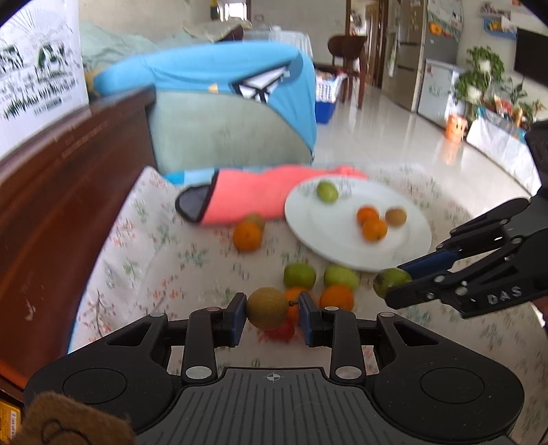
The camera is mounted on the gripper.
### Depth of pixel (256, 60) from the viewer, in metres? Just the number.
0.359

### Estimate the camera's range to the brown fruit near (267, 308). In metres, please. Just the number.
0.136

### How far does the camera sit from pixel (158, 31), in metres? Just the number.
0.983

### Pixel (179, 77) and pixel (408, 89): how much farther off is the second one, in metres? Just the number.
2.121

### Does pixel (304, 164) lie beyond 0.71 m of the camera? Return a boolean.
false

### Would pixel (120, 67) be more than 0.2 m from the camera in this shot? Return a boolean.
true

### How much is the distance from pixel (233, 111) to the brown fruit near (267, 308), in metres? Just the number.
0.392

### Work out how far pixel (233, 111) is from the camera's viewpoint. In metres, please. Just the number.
0.417

